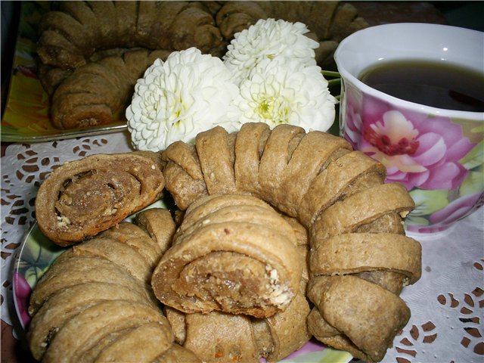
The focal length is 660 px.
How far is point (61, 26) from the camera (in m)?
0.473
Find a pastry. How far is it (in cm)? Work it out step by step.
Position in the image: (328, 221)
Opposite edges: (219, 128), (407, 318)
Size in pixels = sqrt((407 - 219)^2 + (318 - 128)^2) = 267 px
Physical size ≈ 11.6 cm
Depth = focal length * physical size / size in pixels = 660 * 11.6 / 267 = 28.7 cm
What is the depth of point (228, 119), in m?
0.361
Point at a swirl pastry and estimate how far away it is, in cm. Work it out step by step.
Position in the image: (230, 259)
Opposite edges: (154, 271), (296, 250)
Size in pixels = sqrt((296 - 154)^2 + (271 - 250)^2) = 144 px
Physical size ≈ 5.6 cm
Depth = focal length * physical size / size in pixels = 660 * 5.6 / 144 = 25.7 cm
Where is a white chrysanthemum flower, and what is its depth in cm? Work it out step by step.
Position in the image: (181, 100)
Opposite edges: (128, 129), (230, 72)
Size in pixels = sqrt((230 - 128)^2 + (129 - 72)^2) = 117 px
Physical size ≈ 6.3 cm
Depth = focal length * physical size / size in pixels = 660 * 6.3 / 117 = 35.5 cm
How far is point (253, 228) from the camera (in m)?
0.255
